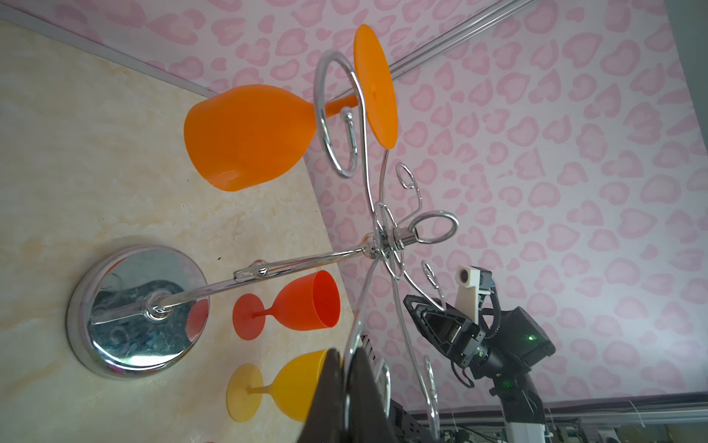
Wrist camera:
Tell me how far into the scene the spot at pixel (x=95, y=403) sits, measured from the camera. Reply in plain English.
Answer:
Somewhere near 25.0 centimeters.
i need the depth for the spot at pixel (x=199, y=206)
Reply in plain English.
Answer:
It's 42.3 centimeters away.
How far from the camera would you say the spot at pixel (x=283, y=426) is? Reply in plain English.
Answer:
Approximately 44.7 centimeters.
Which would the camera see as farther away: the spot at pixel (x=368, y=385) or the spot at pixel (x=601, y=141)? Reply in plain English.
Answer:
The spot at pixel (x=601, y=141), I'd say.
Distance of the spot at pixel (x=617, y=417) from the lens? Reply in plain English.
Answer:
Its depth is about 63.4 centimeters.
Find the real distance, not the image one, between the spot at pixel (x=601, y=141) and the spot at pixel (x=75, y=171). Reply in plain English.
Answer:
101.8 centimeters or so.
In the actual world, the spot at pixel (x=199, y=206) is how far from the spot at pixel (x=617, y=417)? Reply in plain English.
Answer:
That's roughly 108.6 centimeters.
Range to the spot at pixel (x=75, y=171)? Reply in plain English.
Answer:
It's about 28.9 centimeters away.
